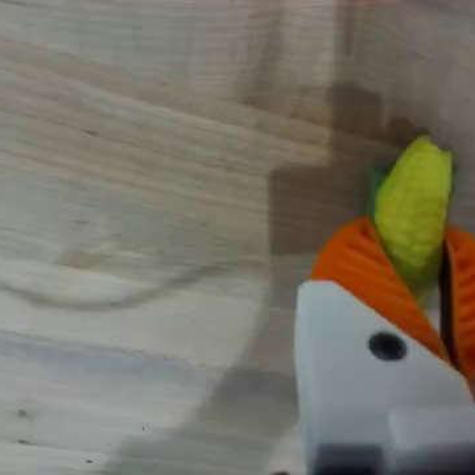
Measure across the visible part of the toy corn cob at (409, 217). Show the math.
Physical span ≈ 2.6 cm
Endpoints: (374, 211), (445, 223)
Span in pixels = √((445 - 374)² + (223 - 211)²) = 72 px
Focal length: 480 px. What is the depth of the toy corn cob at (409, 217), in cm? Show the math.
Distance = focal length × physical span / span in pixels = 480 × 2.6 / 72 = 17.3 cm
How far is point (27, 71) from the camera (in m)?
0.167
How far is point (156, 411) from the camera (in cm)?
24.2
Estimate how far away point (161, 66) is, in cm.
16.9
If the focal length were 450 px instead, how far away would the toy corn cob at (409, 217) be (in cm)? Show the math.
Distance = focal length × physical span / span in pixels = 450 × 2.6 / 72 = 16.2 cm
